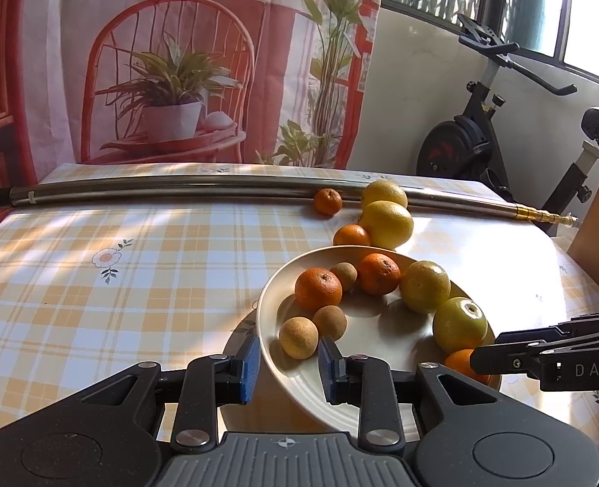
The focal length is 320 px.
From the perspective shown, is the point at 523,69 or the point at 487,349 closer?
the point at 487,349

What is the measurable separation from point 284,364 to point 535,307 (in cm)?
31.2

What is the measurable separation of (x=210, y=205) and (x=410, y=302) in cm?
25.9

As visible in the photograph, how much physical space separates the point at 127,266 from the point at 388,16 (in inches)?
59.82

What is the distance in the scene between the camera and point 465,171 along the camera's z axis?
3.868 feet

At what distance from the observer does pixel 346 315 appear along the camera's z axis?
0.255m

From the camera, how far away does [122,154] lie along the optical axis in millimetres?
585

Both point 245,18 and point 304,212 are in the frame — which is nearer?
point 304,212

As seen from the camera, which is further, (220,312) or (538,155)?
(538,155)

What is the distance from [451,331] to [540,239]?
435 mm

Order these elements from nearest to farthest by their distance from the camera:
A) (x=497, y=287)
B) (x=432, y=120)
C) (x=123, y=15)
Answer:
(x=497, y=287)
(x=123, y=15)
(x=432, y=120)

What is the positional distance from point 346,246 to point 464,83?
1.590 metres

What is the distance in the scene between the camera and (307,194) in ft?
1.367

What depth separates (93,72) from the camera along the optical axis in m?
0.447

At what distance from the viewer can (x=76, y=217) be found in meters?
0.323

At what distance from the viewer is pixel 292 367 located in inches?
7.97

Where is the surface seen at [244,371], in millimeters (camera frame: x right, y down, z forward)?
(-19, 43, 102)

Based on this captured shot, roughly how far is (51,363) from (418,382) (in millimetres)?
233

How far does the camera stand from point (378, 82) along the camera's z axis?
135.0 cm

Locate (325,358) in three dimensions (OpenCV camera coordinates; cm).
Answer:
(1.0, 4.4, 11.8)

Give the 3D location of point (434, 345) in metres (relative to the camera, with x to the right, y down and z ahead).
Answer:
(0.110, 0.081, 0.237)

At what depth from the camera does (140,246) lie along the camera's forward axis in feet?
0.979

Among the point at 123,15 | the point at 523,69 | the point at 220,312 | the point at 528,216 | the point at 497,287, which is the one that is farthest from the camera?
the point at 523,69
